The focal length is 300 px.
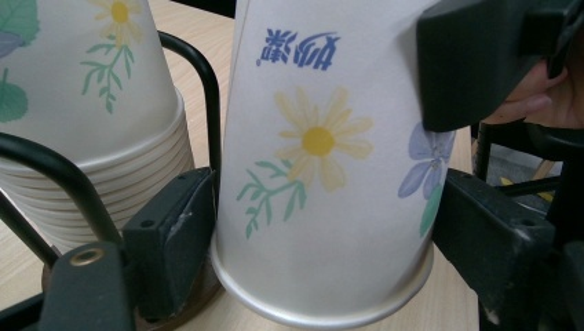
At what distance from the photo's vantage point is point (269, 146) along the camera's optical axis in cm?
6.2

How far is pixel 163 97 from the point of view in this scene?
0.362 feet

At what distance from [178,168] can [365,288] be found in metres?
0.094

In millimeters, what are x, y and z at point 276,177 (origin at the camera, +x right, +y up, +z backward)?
(-3, -2, -63)

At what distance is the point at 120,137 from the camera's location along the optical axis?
0.099 metres

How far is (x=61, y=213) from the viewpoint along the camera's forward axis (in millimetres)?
108

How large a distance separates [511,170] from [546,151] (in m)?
1.375

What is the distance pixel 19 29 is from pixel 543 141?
38.6 centimetres

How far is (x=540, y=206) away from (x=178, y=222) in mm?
1458

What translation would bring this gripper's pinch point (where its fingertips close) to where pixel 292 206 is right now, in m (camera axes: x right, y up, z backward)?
(-0.009, -0.001, 0.050)

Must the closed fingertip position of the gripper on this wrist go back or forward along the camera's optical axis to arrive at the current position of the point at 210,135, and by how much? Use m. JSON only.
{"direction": "forward", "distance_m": 0.035}

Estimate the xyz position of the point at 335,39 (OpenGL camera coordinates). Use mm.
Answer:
(7, 21, -51)

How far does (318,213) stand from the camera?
0.205 ft

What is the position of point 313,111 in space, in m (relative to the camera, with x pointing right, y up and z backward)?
(0.004, 0.010, -0.056)

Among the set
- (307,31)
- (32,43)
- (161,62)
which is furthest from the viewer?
(161,62)

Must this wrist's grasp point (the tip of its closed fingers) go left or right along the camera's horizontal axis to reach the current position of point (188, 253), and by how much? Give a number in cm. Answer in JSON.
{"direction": "left", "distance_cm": 3.5}

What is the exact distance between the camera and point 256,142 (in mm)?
63

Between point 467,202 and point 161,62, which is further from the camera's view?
point 161,62

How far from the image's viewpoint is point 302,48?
0.175ft

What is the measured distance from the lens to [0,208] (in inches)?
5.07

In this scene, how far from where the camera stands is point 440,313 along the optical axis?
0.628ft

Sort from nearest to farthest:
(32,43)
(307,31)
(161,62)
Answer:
(307,31) → (32,43) → (161,62)

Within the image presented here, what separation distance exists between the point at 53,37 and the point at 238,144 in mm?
57

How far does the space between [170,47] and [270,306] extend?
115 mm

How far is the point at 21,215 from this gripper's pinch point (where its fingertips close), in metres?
0.140

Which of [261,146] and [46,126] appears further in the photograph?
[46,126]
